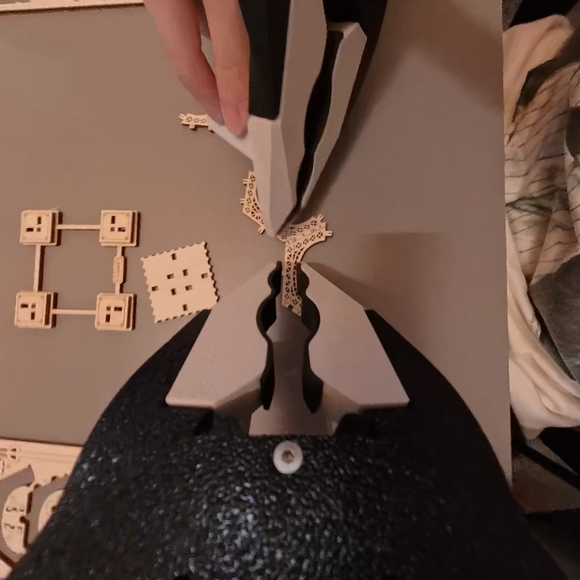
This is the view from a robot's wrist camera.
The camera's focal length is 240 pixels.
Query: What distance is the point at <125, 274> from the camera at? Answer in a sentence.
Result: The distance from the camera to the point at <125, 274> comes out to 173 millimetres.
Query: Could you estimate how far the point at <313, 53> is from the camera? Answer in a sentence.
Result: The distance from the camera to the point at <313, 53> comes out to 93 millimetres.
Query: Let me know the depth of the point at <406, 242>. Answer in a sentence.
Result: The camera sees the point at <406, 242> at a depth of 162 millimetres.
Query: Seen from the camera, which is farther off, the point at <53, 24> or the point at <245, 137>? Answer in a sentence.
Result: Ranking the point at <53, 24> and the point at <245, 137> by depth, the farther comes out as the point at <53, 24>.
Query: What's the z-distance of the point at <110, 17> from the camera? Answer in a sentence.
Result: From the lens, the point at <110, 17> is about 181 millimetres away.
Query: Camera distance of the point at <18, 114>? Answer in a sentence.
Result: The point at <18, 114> appears at a camera distance of 182 millimetres.
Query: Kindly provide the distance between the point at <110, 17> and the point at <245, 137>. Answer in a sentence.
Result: The distance separating the point at <110, 17> and the point at <245, 137> is roughly 180 millimetres.
